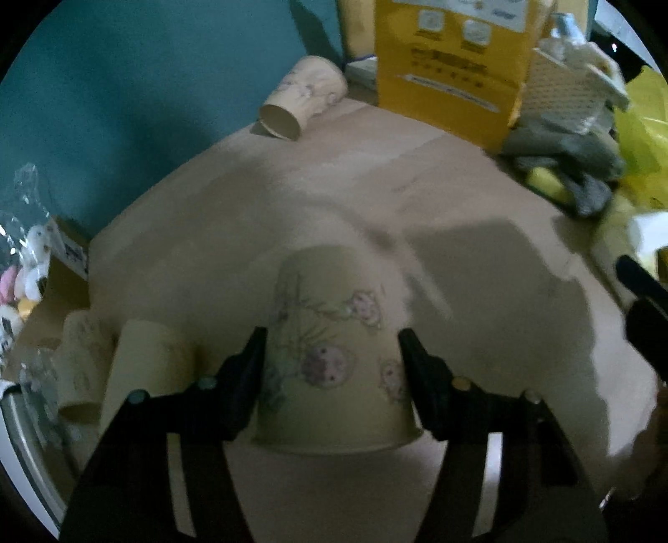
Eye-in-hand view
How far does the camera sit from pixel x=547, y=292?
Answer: Roughly 5.8 in
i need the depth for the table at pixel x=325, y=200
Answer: Roughly 8.0 in
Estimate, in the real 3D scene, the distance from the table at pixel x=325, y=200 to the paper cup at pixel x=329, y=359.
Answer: Roughly 5.9 in
